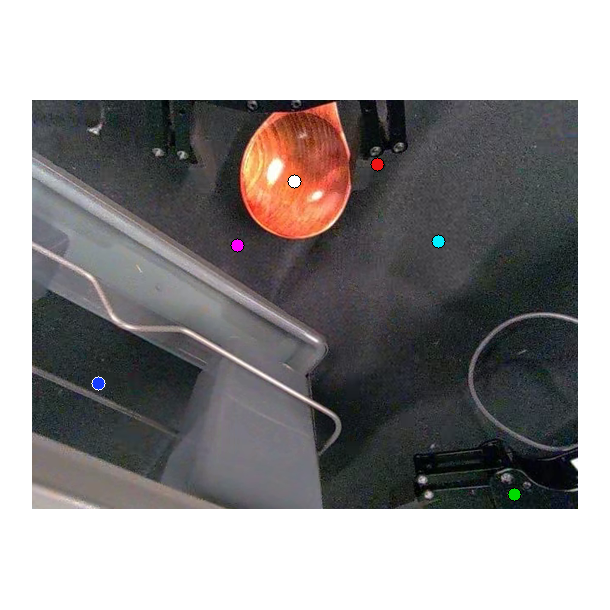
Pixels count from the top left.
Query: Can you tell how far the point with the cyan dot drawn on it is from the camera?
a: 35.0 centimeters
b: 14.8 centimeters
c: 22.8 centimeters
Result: c
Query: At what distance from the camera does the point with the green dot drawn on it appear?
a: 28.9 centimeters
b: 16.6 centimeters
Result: b
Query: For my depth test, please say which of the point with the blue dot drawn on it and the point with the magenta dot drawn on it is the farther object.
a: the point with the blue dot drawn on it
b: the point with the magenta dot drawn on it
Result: a
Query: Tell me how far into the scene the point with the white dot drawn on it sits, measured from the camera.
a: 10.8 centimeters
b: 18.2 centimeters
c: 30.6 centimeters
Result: b
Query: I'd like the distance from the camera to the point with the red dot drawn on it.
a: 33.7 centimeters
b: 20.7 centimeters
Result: b
